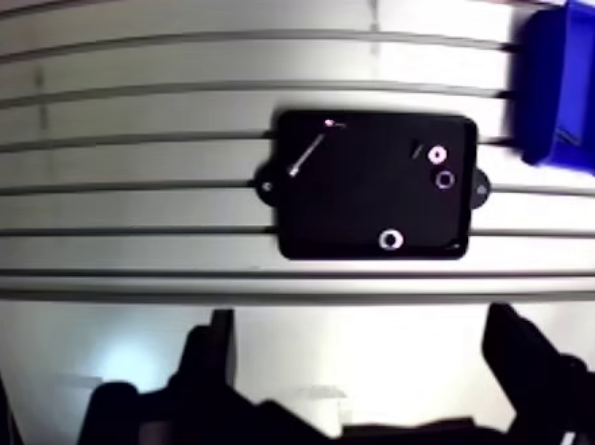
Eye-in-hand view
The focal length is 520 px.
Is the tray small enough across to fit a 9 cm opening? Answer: no
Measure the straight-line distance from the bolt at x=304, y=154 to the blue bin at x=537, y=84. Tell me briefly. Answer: 24.8 cm or so.
